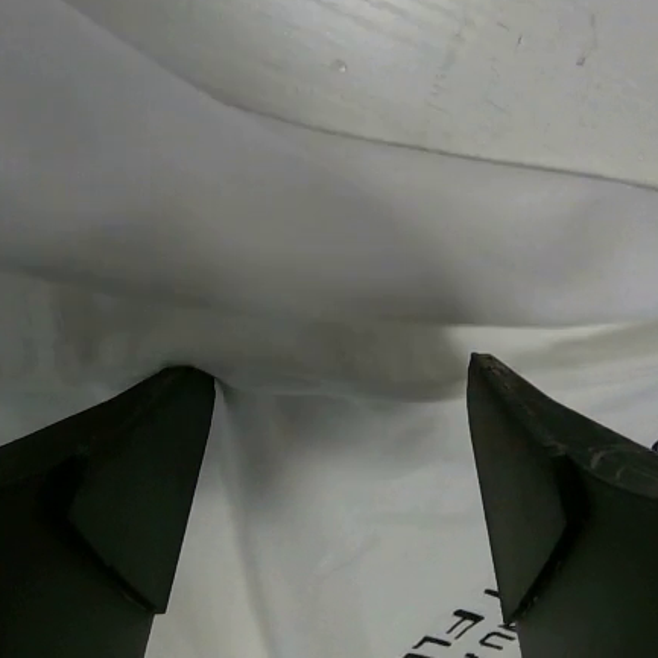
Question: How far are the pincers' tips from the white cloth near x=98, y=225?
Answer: around 6.5 centimeters

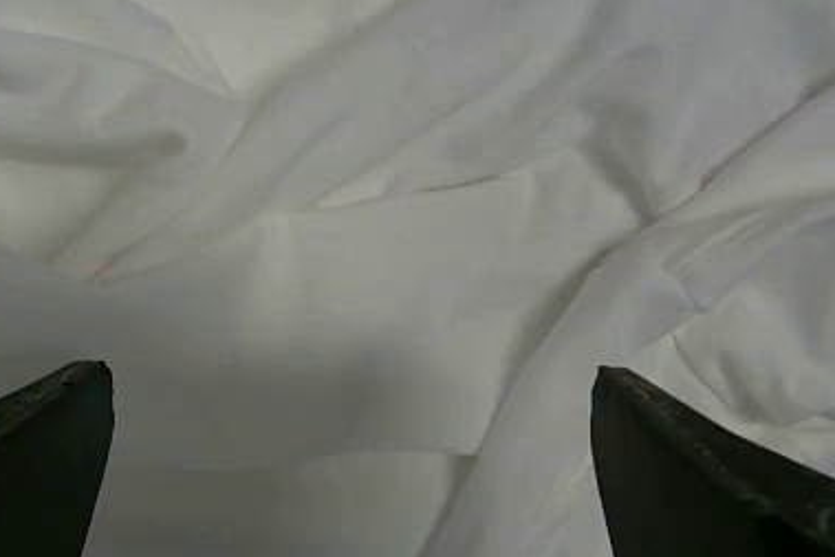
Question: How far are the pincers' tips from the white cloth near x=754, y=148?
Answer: around 14.1 centimeters

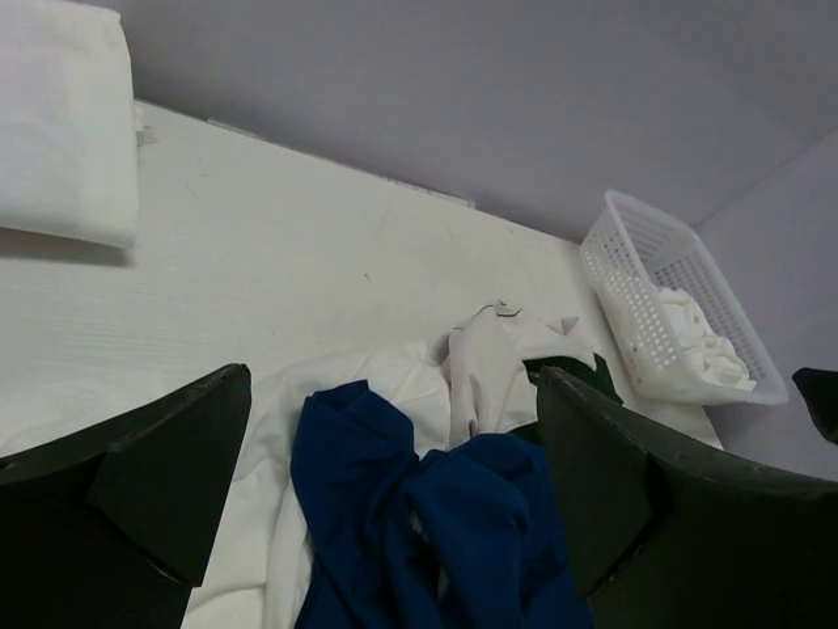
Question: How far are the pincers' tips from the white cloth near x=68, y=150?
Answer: around 38.8 centimeters

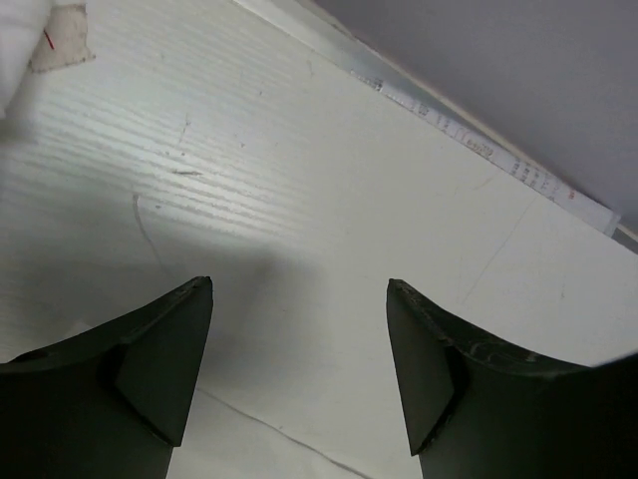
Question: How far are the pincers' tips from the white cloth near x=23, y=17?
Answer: around 14.0 centimeters

